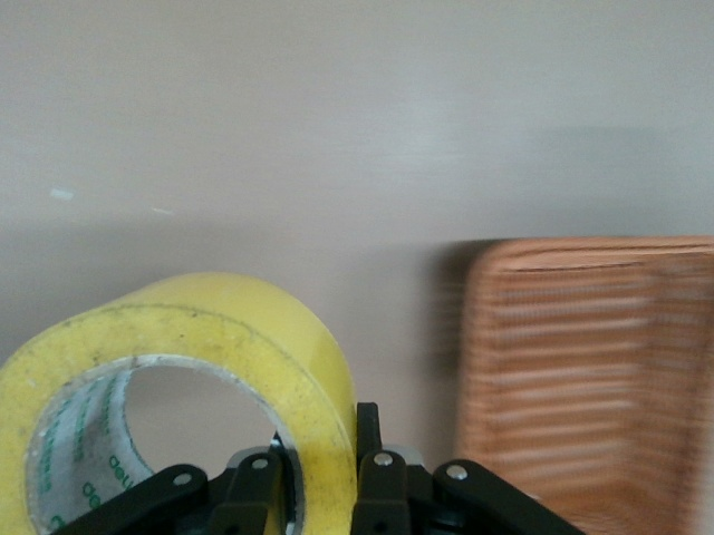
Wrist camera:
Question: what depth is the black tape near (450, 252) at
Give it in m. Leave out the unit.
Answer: Black tape not visible

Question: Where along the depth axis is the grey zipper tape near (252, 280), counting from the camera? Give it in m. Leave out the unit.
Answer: Not in this picture

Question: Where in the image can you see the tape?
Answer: (213, 357)

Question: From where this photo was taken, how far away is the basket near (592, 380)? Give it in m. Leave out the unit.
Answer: 0.414

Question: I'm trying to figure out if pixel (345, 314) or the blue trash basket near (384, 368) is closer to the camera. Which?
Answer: Not visible

